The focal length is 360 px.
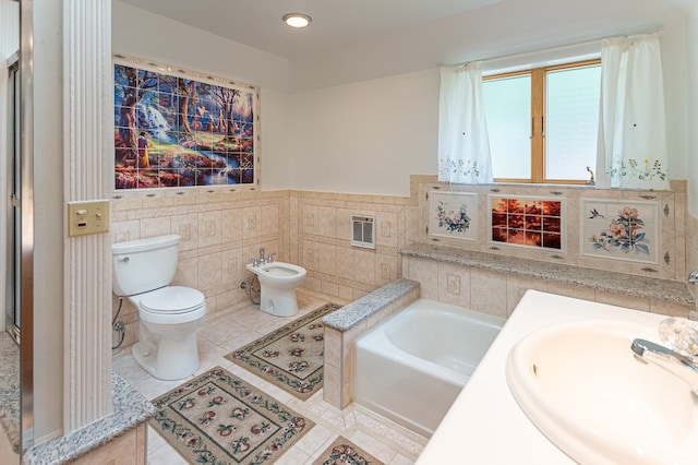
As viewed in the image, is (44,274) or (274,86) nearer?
(44,274)

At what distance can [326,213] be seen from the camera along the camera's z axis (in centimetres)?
366

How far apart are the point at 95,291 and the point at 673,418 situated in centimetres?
158

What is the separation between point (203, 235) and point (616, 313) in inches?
115

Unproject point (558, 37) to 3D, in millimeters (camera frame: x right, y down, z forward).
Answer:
(1334, -1237, 2299)

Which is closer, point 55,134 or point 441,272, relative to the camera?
point 55,134

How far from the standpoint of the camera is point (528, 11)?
7.75 feet

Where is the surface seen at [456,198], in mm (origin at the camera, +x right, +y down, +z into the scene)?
(838, -268, 2822)

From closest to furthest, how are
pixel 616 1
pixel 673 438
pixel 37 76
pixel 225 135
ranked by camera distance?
pixel 673 438
pixel 37 76
pixel 616 1
pixel 225 135

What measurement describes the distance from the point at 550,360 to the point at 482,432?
488 millimetres

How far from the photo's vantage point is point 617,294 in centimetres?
202

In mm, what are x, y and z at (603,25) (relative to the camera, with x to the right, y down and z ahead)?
(1516, -1230, 2152)

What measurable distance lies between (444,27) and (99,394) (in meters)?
2.97

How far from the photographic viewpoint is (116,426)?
1.14 m

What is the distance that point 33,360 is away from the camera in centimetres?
103

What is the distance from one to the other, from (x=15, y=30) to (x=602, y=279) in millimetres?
2839

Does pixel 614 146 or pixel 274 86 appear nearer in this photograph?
pixel 614 146

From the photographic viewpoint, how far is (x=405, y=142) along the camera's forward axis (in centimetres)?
306

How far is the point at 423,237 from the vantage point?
3.02 meters

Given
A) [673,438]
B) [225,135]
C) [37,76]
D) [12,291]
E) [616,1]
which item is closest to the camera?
[673,438]

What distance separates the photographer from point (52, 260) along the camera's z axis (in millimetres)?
1045

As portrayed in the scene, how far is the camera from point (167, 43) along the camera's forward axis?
280cm

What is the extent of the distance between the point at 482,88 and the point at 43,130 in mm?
2577
